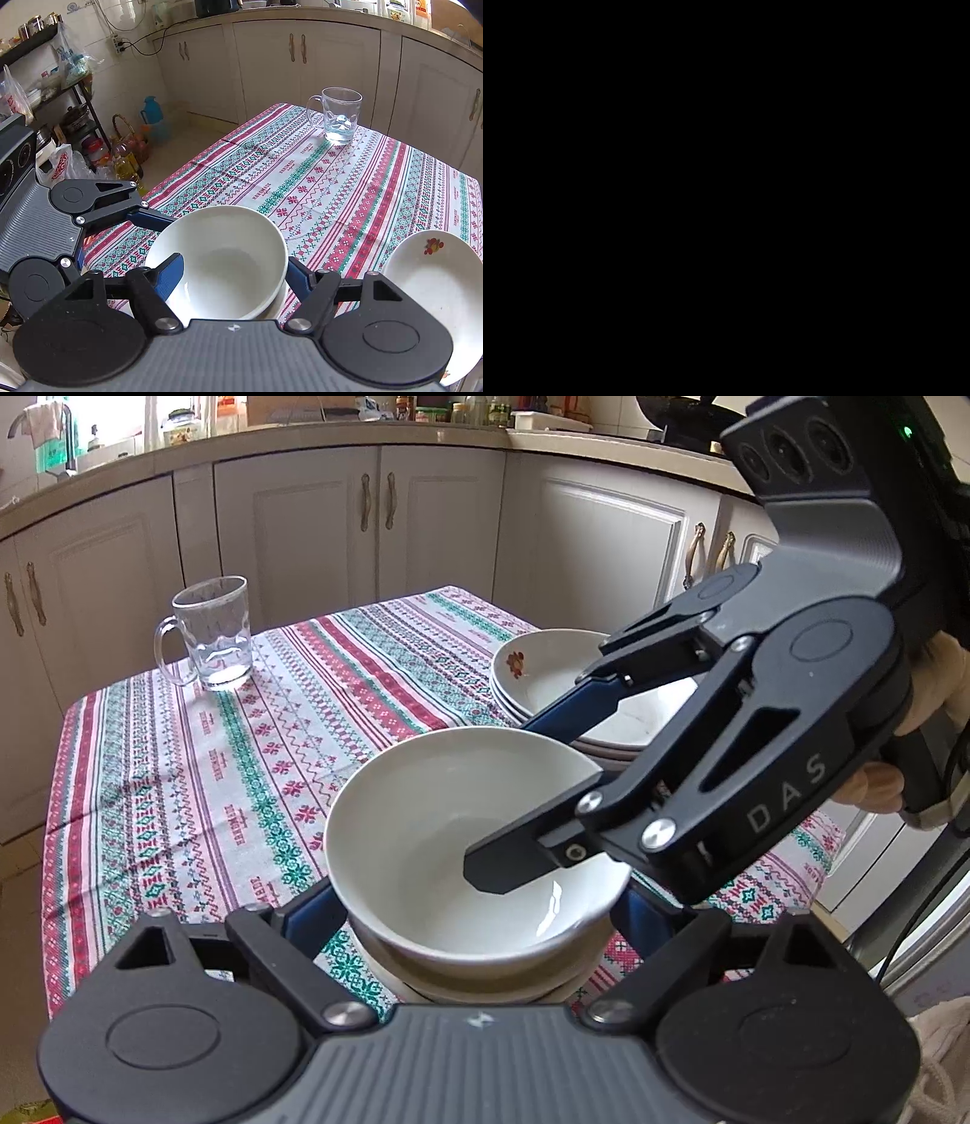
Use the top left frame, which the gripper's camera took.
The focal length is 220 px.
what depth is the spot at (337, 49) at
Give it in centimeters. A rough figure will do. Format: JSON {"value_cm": 67}
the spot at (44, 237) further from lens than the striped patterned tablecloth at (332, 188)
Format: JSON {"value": false}
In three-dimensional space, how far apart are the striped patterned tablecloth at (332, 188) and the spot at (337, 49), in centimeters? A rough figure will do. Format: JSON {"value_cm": 75}
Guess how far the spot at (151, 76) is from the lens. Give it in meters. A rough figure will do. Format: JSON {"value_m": 1.46}
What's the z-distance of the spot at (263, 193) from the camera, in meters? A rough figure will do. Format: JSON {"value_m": 0.34}
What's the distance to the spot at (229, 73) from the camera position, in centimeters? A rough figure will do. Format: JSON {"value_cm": 115}
